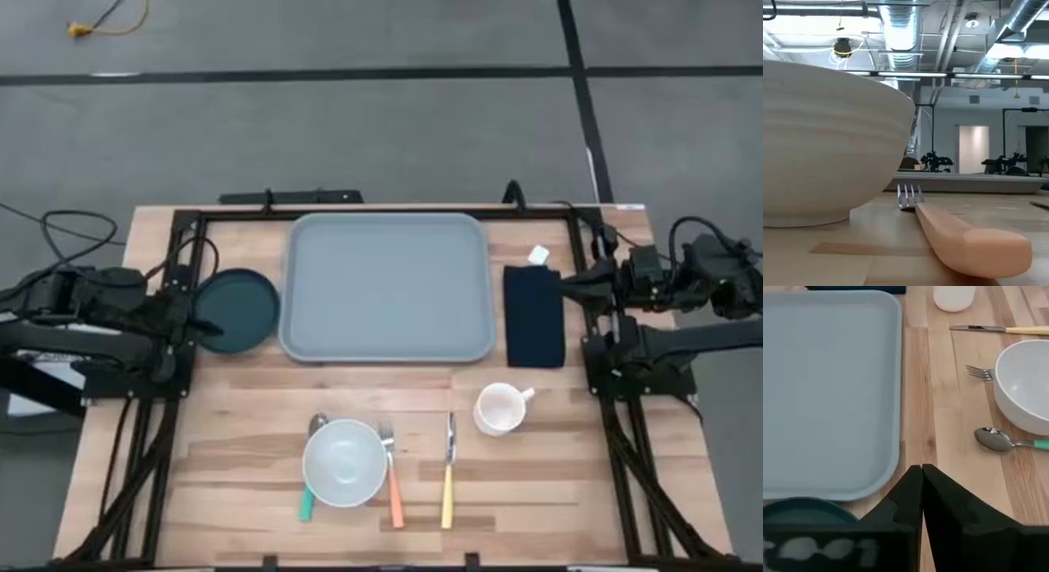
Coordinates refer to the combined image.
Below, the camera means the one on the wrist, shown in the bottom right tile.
| left or right from the jaws to the teal-handled spoon at [1046, 445] | Right. |
| gripper approach distance the teal-handled spoon at [1046, 445] | 23.0 centimeters. |
